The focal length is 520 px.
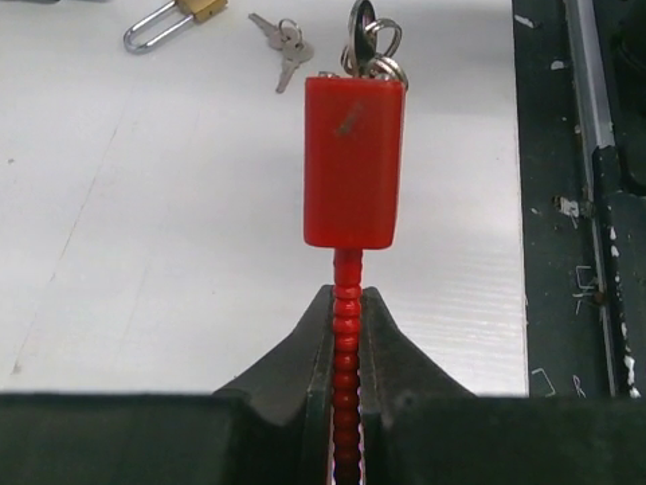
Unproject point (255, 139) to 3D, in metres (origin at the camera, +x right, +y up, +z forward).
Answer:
(-0.039, 0.061, 0.308)

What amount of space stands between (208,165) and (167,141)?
0.033m

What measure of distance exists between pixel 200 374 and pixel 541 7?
33.9cm

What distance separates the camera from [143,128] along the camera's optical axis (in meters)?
0.319

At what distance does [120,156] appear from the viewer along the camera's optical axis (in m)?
0.310

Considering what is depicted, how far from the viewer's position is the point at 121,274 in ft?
0.896

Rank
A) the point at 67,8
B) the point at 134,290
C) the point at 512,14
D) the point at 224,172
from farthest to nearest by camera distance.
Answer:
the point at 67,8 > the point at 512,14 > the point at 224,172 > the point at 134,290

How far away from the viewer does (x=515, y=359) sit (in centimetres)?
23.4

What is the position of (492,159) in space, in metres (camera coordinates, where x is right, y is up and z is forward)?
(0.095, 0.047, 0.287)

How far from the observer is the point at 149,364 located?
25.0 centimetres

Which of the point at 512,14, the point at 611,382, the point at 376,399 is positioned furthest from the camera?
the point at 512,14

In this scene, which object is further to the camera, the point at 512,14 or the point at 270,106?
the point at 512,14

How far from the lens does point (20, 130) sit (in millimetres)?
327

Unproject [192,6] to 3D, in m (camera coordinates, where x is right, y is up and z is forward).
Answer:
(-0.087, 0.159, 0.353)

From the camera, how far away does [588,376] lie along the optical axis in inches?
9.58

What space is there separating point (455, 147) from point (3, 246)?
0.252 m

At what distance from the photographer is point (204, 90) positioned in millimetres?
330

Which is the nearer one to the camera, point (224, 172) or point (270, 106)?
point (224, 172)

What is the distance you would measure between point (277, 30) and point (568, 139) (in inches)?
7.93

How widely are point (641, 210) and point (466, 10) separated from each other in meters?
0.180

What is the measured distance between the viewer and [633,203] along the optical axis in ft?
0.864
